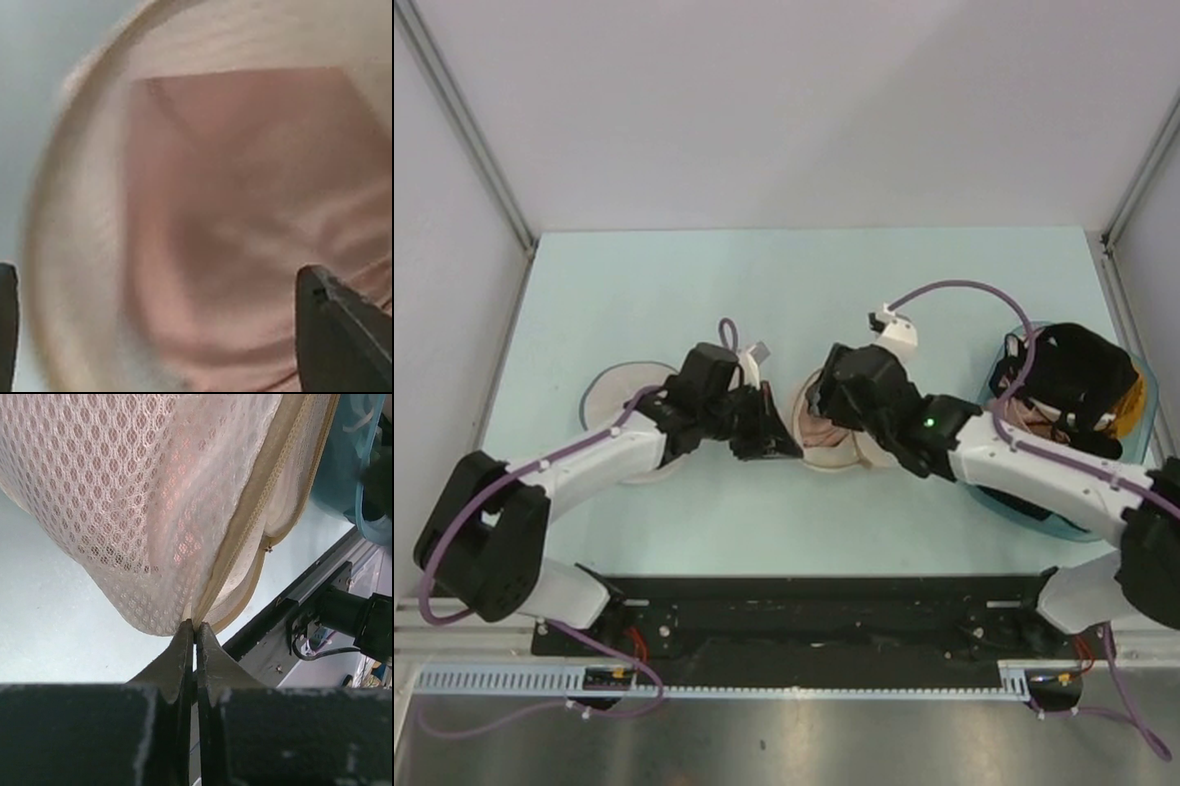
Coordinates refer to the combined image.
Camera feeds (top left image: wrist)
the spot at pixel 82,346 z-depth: 209 millimeters.
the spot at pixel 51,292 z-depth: 204 millimeters.
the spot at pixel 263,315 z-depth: 205 millimeters.
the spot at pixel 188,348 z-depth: 210 millimeters.
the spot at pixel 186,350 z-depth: 210 millimeters.
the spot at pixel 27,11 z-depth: 351 millimeters.
